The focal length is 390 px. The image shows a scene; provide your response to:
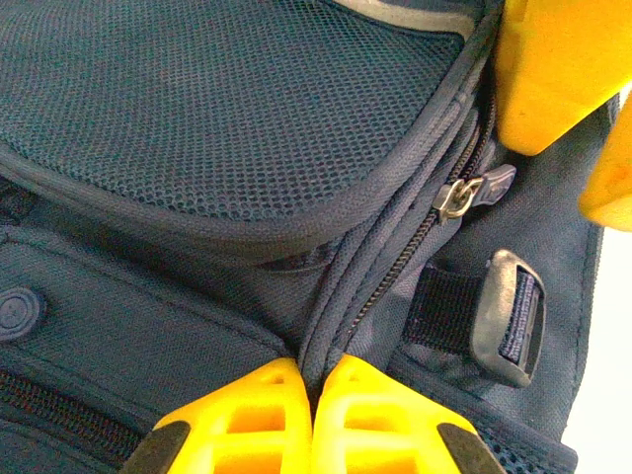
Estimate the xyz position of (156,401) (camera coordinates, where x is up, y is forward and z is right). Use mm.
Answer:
(-43, 102, -41)

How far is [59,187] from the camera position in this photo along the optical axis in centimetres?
9.1

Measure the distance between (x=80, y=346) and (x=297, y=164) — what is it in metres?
0.079

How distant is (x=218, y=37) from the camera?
12.0 centimetres

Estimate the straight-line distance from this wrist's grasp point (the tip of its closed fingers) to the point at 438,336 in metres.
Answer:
0.038

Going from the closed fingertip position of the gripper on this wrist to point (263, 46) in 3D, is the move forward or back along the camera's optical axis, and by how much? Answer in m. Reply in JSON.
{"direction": "forward", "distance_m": 0.022}

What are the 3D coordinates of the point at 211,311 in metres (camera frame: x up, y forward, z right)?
(-0.019, 0.104, -0.026)

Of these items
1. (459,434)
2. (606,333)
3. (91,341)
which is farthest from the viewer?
(606,333)

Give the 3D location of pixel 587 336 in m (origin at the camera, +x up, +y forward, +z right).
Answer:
(-0.031, 0.126, 0.091)

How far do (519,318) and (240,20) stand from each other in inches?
4.85

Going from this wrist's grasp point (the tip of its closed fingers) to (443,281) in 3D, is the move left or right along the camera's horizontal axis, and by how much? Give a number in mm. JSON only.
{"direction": "right", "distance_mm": 38}

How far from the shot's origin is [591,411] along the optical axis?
0.145 meters

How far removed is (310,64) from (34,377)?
11.6cm

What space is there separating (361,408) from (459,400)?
0.158 ft

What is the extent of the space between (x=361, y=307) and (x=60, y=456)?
0.290 feet

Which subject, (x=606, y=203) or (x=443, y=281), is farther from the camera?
(x=443, y=281)

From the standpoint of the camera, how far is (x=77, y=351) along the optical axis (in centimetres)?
10.7

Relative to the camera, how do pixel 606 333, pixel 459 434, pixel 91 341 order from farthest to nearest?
pixel 606 333
pixel 91 341
pixel 459 434

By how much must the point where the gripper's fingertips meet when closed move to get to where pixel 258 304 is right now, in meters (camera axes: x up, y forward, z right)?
(0.018, 0.004, -0.014)

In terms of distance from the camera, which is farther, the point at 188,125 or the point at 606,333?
the point at 606,333

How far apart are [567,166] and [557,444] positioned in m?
0.088

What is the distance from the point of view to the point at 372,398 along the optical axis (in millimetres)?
72

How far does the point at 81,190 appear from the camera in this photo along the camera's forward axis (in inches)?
3.51

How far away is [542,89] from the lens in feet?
0.301

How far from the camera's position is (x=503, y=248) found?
0.126m

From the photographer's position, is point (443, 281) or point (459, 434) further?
point (443, 281)

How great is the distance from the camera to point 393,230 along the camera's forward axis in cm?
9.4
